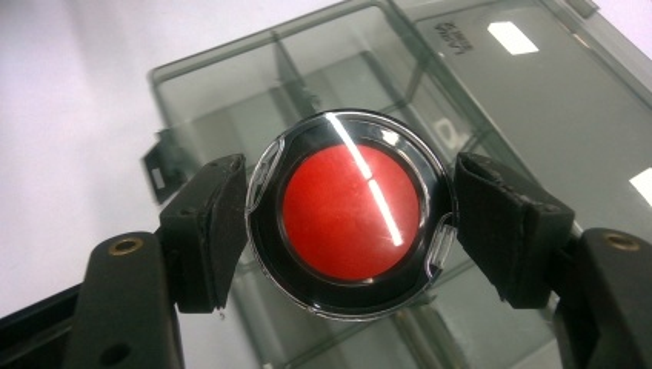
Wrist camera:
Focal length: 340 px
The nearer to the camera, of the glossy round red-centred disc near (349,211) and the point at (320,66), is the glossy round red-centred disc near (349,211).
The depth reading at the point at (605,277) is 55 mm.
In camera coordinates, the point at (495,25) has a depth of 226 mm.
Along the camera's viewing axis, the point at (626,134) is 195 mm out.
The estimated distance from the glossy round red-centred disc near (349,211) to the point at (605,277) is 53 mm.
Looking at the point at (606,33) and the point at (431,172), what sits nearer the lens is the point at (431,172).
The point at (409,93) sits 197 mm from the camera.
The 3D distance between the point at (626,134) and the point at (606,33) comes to 74 mm.
